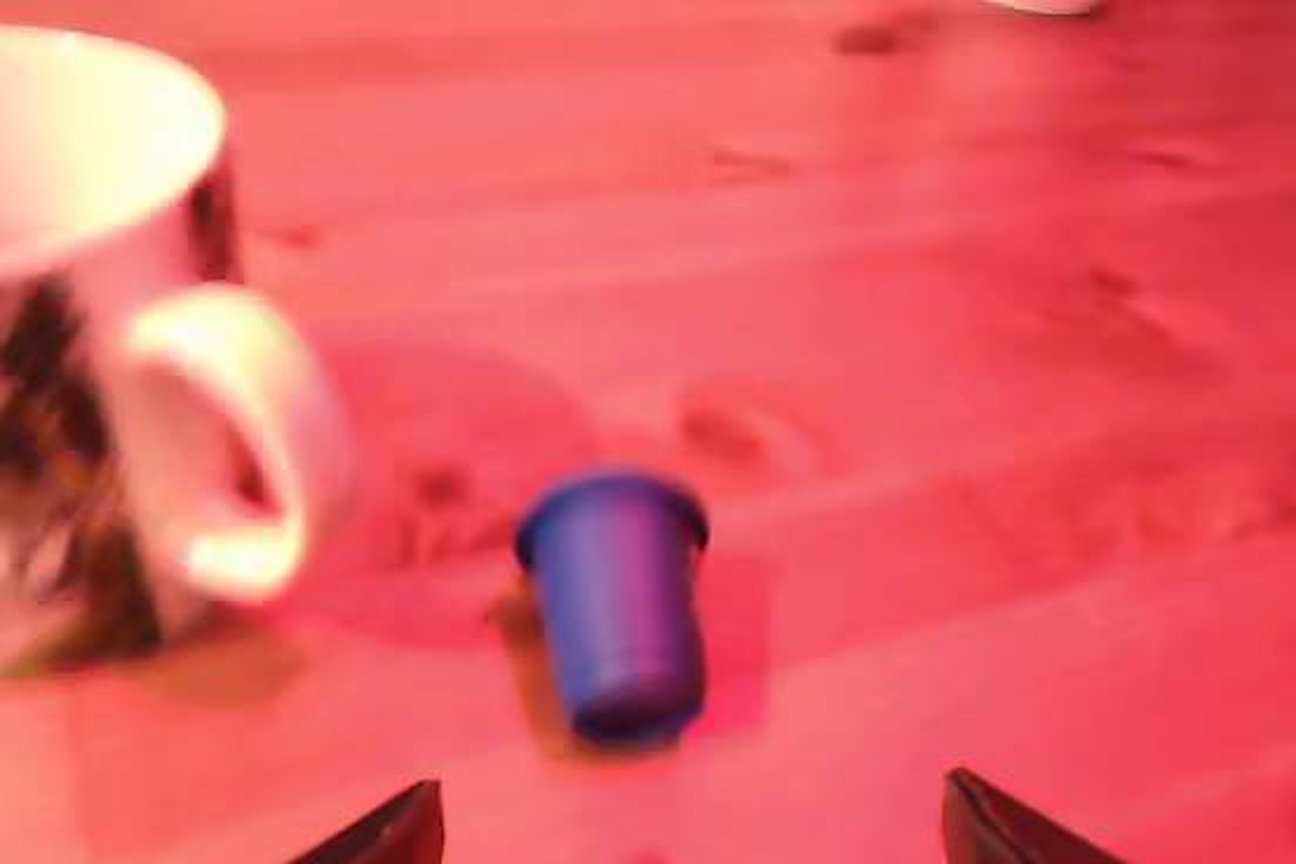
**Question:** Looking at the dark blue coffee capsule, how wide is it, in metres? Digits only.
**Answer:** 0.027

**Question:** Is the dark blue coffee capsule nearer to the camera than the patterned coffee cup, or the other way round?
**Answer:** patterned coffee cup

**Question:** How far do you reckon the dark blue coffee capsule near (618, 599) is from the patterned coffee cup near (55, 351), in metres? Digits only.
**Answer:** 0.088

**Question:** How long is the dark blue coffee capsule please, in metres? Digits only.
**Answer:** 0.047

